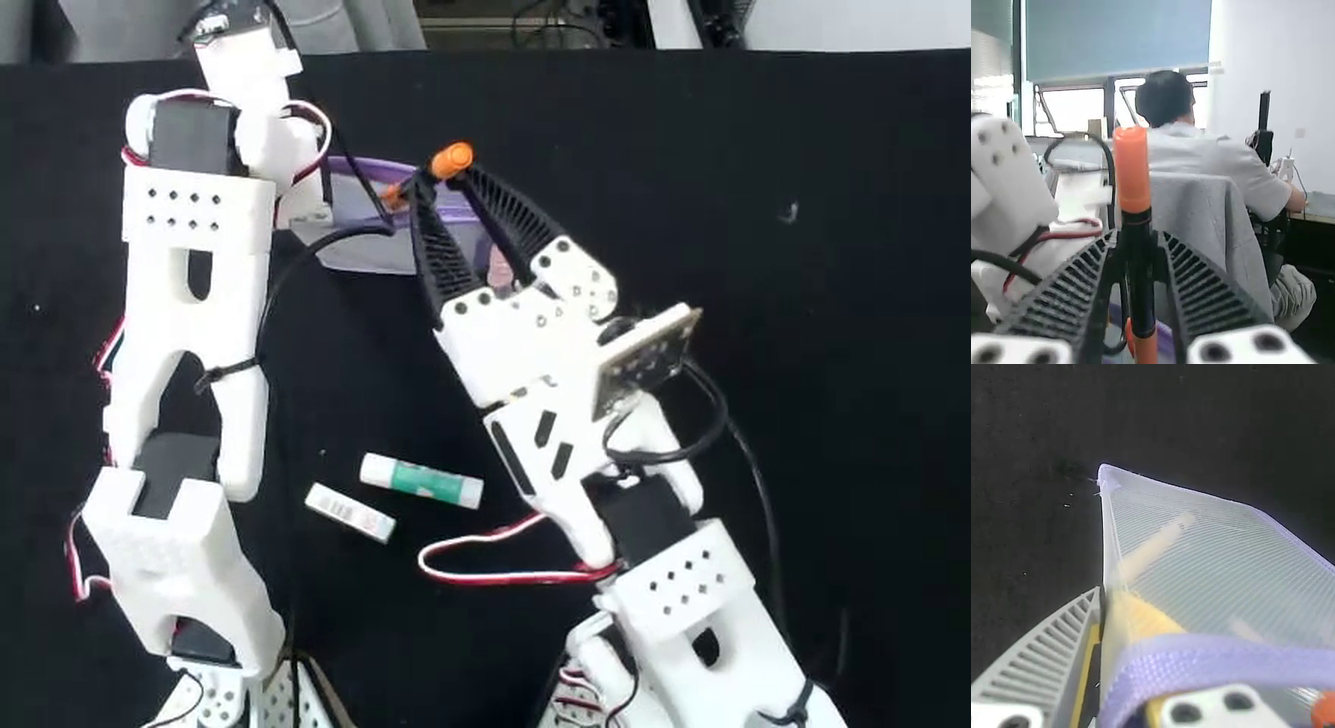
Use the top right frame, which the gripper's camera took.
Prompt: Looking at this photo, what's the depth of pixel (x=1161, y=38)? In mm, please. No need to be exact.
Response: 2175 millimetres

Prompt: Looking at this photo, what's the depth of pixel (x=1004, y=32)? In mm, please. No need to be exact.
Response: 2786 millimetres

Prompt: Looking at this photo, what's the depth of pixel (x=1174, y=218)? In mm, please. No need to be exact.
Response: 705 millimetres

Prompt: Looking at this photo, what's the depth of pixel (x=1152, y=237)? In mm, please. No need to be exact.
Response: 127 millimetres

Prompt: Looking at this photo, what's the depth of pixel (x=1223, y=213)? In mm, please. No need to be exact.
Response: 670 millimetres

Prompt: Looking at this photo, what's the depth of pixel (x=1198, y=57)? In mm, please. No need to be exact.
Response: 2063 millimetres

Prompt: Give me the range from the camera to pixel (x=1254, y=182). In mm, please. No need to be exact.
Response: 950 millimetres

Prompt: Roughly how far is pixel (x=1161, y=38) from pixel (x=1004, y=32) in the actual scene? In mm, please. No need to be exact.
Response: 1402 millimetres

